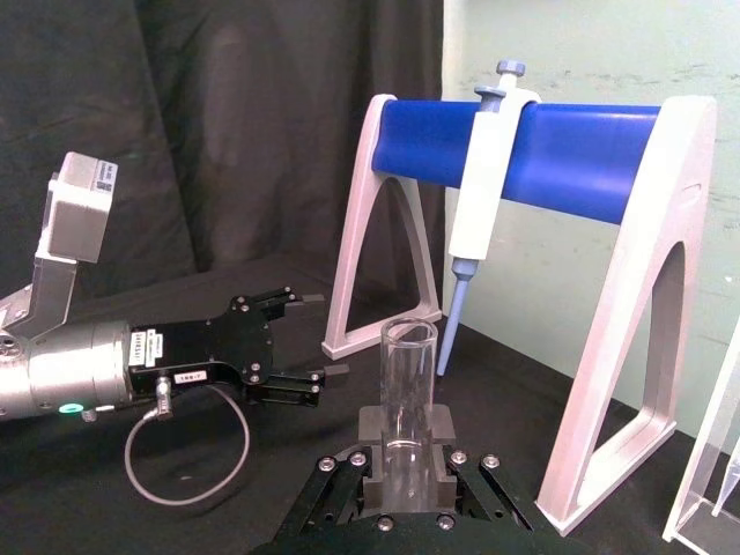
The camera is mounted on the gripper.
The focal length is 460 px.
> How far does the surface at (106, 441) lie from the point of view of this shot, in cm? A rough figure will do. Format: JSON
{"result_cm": 40}
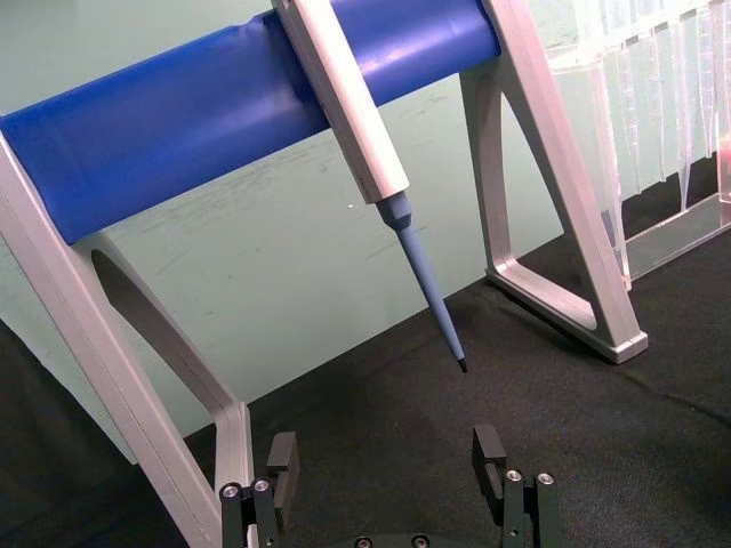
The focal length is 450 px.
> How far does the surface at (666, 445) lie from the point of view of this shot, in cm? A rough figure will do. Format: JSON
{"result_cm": 23}
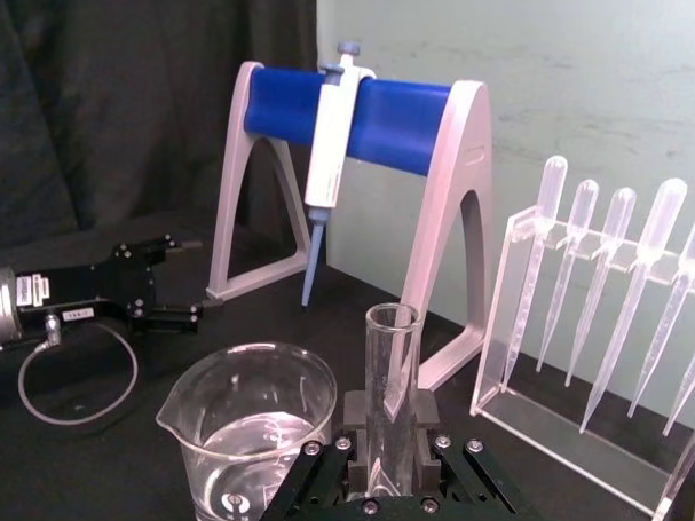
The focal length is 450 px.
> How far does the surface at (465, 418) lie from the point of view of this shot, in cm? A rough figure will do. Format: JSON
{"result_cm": 40}
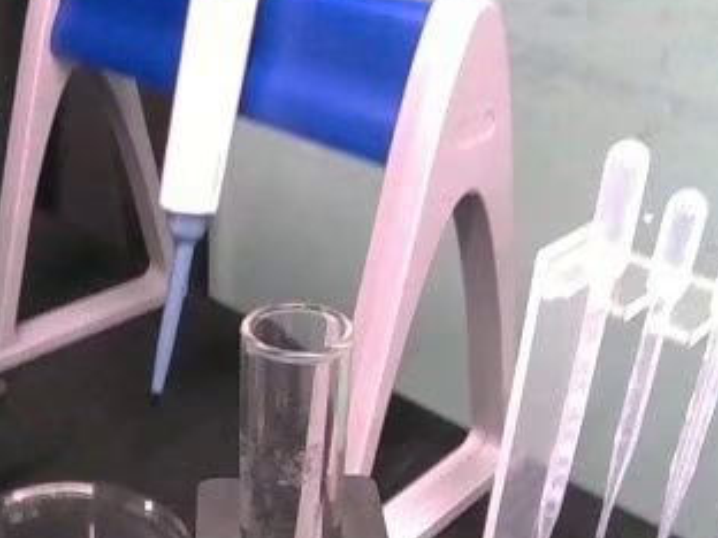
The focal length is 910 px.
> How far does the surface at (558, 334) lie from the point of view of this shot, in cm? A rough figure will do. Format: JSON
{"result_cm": 38}
